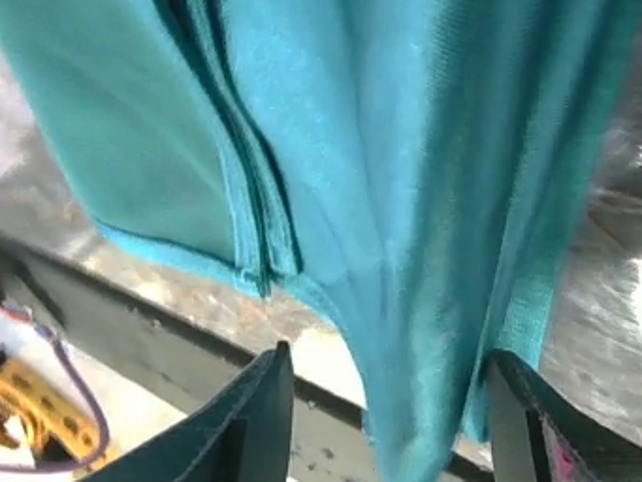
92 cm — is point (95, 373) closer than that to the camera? yes
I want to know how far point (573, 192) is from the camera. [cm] 12.2
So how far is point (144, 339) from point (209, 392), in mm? 45
